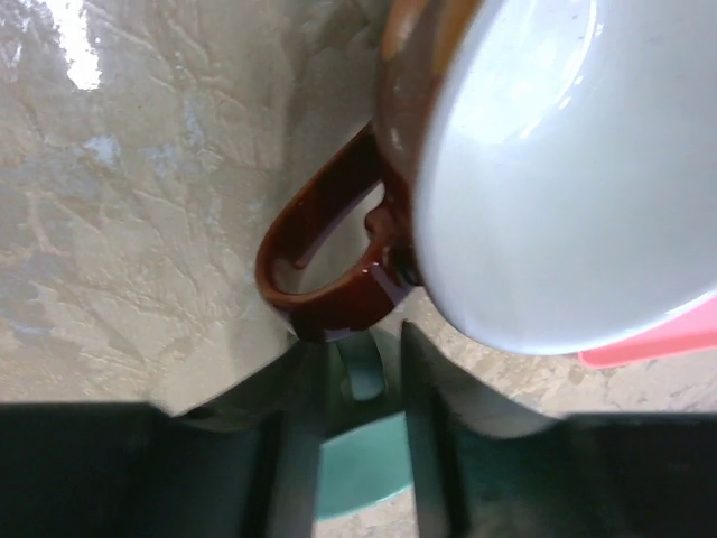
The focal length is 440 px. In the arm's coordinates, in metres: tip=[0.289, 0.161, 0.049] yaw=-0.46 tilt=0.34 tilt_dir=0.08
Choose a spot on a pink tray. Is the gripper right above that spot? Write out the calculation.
Pink tray: at (692, 331)
Going straight down, the gripper lands at: (363, 328)
Error right in the picture ≈ 0.241 m
Error up in the picture ≈ -0.108 m
Picture right, in the arm's axes = (cos(yaw), sin(yaw)) = (cos(-0.46), sin(-0.46)) = (0.896, -0.444)
Picture up, in the arm's axes = (-sin(yaw), cos(yaw)) = (0.444, 0.896)
Move = error right · picture right + error up · picture up = 0.241 · (0.896, -0.444) + (-0.108) · (0.444, 0.896) = (0.168, -0.204) m
Goal = tip + move = (0.289, 0.161) + (0.168, -0.204) = (0.457, -0.043) m
Distance to move = √(0.168² + (-0.204)²) = 0.264 m
Lined up (within 0.02 m)? 0.264 ≥ 0.02, so no
